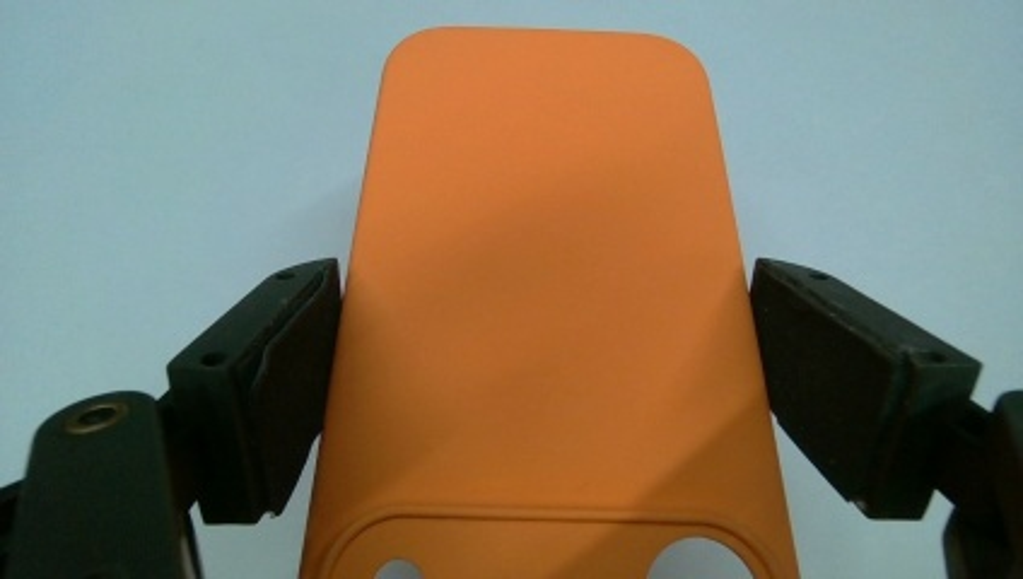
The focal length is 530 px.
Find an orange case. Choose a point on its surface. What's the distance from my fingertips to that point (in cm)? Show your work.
Where the fingertips would meet: pixel (558, 299), depth ≈ 11.2 cm
Orange case: pixel (548, 440), depth ≈ 7.9 cm
Forward = object depth - fingertip depth = 7.9 - 11.2 = -3.3 cm
Right of the fingertips ≈ -0.4 cm
Down from the fingertips ≈ 2.1 cm
Total distance = sqrt(forward^2 + right^2 + down^2) = sqrt((-3.3)^2 + (-0.4)^2 + 2.1^2) = 3.9 cm
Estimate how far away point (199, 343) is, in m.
0.068
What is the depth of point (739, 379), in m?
0.085
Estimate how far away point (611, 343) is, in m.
0.086
